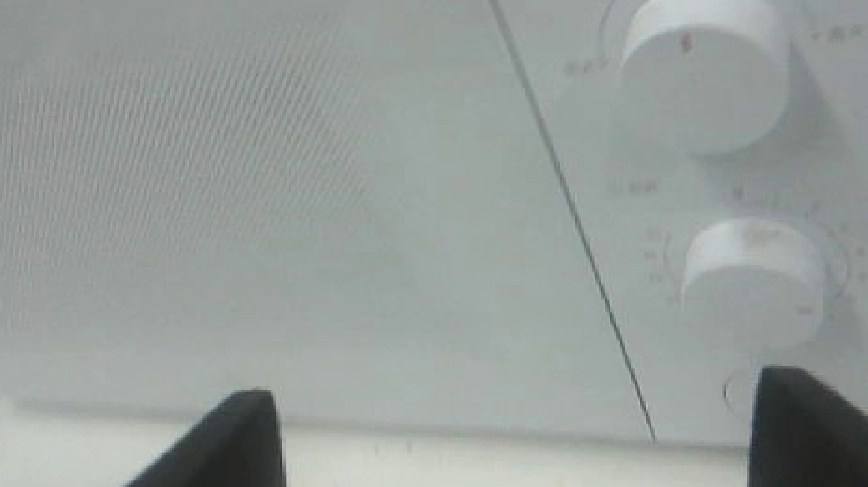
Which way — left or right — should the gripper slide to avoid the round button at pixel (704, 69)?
Left
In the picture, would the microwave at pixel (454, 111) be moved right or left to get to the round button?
Right
